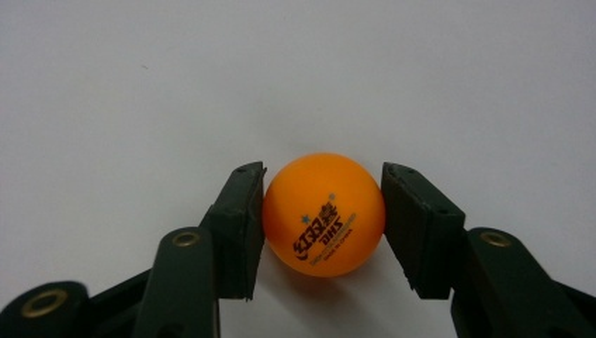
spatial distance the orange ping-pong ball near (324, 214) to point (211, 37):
0.127 metres
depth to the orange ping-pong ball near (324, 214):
0.070 metres
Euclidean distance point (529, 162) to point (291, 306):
0.129 metres
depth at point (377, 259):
0.116 metres
